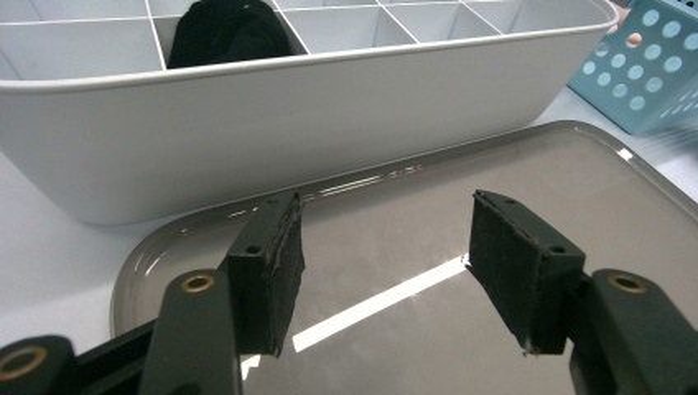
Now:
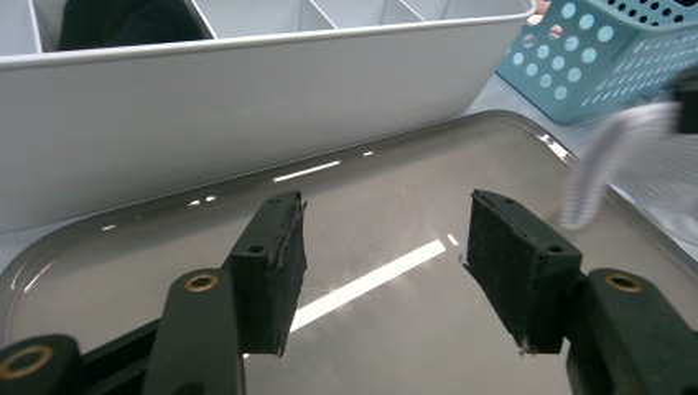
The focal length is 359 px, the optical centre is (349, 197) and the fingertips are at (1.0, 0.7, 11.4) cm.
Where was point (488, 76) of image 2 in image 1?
[559, 88]
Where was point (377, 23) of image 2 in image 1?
[446, 38]
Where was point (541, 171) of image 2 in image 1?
[609, 184]
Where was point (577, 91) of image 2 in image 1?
[655, 101]
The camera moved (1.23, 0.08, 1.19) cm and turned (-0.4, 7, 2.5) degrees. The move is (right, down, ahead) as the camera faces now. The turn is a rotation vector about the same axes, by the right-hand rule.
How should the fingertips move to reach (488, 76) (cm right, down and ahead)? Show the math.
Match in image 1: (559, 88)
Lens distortion: small
Without the rotation = (559, 88) rotated by (0.4, -7, -2.5) degrees = (500, 84)
Disparity in x = 500 - 488 = 12 px
Pixels from centre = 500 - 349 = 151 px
Depth = (focal length × move right - pixels from centre × move ahead) / disparity = (359 × 1.23 - 151 × 1.19) / 12 = (441.57 - 179.69) / 12 = 261.88 / 12 = 21.8 cm
Right of the camera = (x - centre x) × depth / focal length = (488 - 349) × 21.8 / 359 = 8.4 cm
Down from the camera = (y - centre y) × depth / focal length = (76 - 197) × 21.8 / 359 = -7.3 cm
From the fingertips = (right, down, depth) - fingertips = (8.4, -7.3, 21.8) - (1.0, 0.7, 11.4) = (7.4, -8.0, 10.4) cm
Between the fingers? no
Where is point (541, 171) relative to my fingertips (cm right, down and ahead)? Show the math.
Match in image 1: (609, 184)
Lens distortion: small
Without the rotation = (609, 184) rotated by (0.4, -7, -2.5) degrees = (547, 173)
Disparity in x = 547 - 541 = 6 px, too small to triangulate
Estimated depth ≈ 23.5 cm
Right of the camera = (x - centre x) × depth / focal length = (541 - 349) × 23.5 / 359 = 12.6 cm
Down from the camera = (y - centre y) × depth / focal length = (171 - 197) × 23.5 / 359 = -1.7 cm
From the fingertips = (right, down, depth) - fingertips = (12.6, -1.7, 23.5) - (1.0, 0.7, 11.4) = (11.6, -2.4, 12.1) cm
Between the fingers? no
